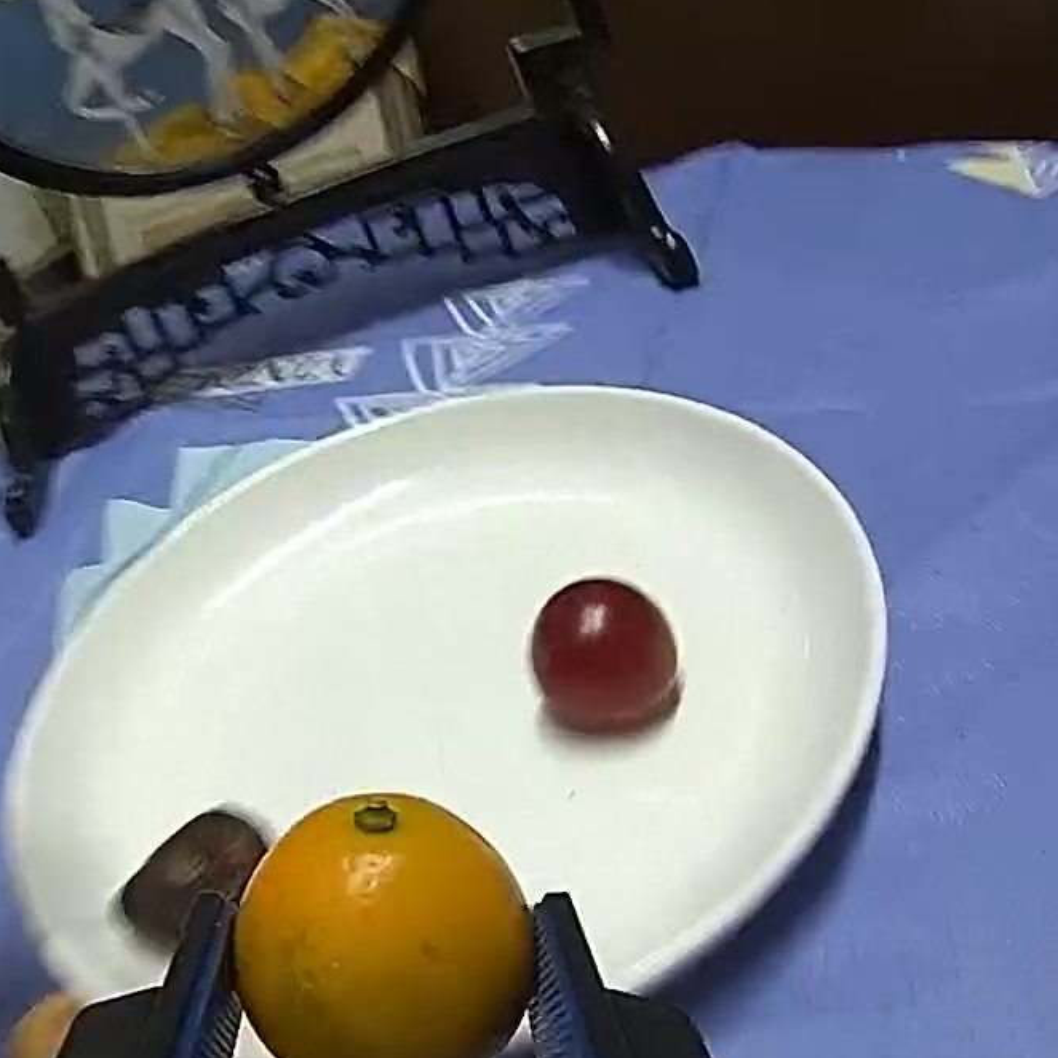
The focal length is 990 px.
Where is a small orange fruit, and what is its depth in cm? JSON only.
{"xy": [384, 929], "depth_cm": 10.4}
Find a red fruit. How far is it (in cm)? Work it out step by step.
Location: (606, 662)
Opposite edges: (579, 581), (628, 730)
Span in the image = sqrt((628 - 579)**2 + (730 - 581)**2) = 157 px
Real span ~ 4.0 cm
Distance = focal length * real span / span in the image = 990 * 4.0 / 157 = 25.2 cm
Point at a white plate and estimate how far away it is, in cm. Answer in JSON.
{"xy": [331, 633], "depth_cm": 33.6}
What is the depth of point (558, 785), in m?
0.253
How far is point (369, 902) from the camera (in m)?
0.105
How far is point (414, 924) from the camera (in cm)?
10.4
